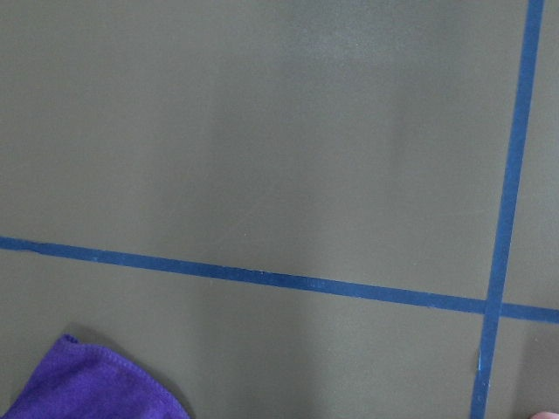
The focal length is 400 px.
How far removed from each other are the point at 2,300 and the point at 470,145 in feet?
1.205

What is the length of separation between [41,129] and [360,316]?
10.80 inches

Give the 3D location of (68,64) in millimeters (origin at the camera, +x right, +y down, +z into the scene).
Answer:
(-158, -108, 301)

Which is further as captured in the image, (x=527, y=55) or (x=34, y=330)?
(x=34, y=330)

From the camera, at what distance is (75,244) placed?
1.003 ft

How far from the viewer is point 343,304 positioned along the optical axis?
0.287 meters

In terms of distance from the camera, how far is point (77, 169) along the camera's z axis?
30.3 centimetres

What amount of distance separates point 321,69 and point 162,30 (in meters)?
0.120

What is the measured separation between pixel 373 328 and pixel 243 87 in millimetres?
195

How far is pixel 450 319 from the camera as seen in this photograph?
28.0cm

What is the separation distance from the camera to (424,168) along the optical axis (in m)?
0.278

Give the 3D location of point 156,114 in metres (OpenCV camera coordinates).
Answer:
(-0.091, -0.068, 0.296)

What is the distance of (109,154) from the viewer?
0.300 meters

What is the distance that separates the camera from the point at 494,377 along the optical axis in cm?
27.8

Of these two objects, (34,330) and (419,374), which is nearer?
(419,374)

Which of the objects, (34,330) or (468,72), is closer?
(468,72)

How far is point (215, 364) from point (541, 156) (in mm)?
271

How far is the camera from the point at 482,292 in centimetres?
27.7

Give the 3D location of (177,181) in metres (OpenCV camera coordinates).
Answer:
(-0.075, -0.020, 0.296)

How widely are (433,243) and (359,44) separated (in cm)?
14.8

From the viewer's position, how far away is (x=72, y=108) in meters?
0.302
